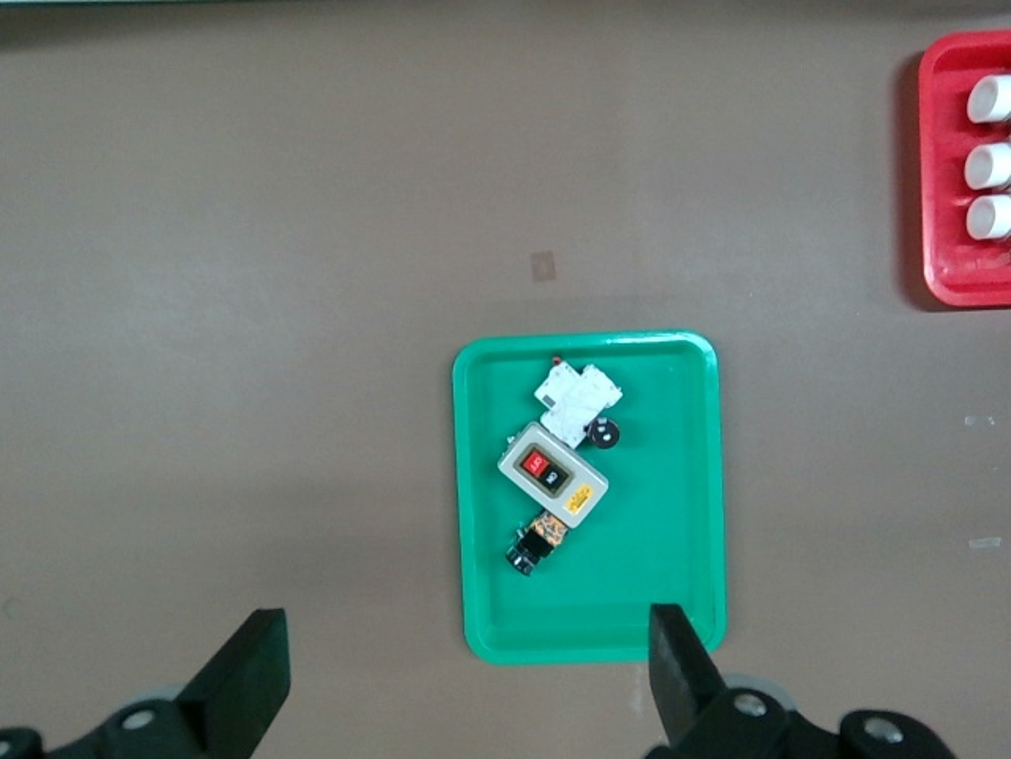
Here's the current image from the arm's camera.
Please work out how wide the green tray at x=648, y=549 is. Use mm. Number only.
261
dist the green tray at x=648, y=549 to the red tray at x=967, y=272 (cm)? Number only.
43.1
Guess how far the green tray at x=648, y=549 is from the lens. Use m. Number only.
0.636
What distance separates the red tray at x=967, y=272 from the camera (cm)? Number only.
61.8
